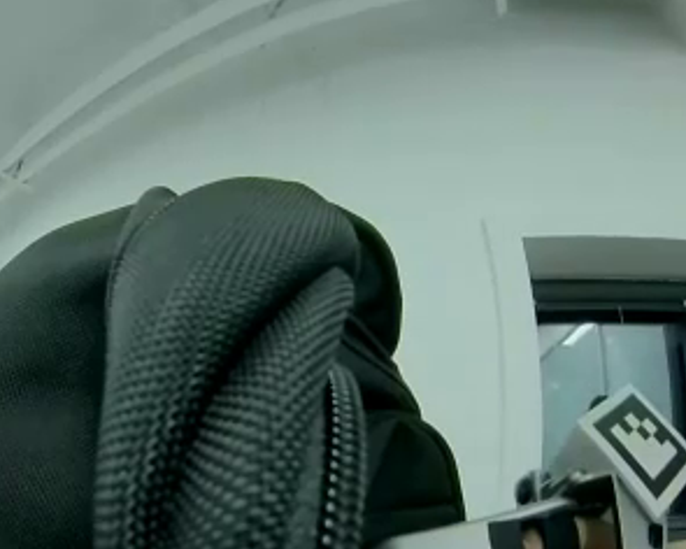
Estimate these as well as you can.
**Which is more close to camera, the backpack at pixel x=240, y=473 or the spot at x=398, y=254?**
The backpack at pixel x=240, y=473.

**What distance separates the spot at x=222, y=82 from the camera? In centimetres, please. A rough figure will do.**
193 centimetres.

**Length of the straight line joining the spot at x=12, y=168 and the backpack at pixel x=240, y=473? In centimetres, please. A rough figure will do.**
290 centimetres.

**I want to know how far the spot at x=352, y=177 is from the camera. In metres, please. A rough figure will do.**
1.40 metres.

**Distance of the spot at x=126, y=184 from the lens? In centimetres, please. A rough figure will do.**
179 centimetres.

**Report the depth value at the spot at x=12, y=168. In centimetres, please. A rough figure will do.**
180 centimetres.

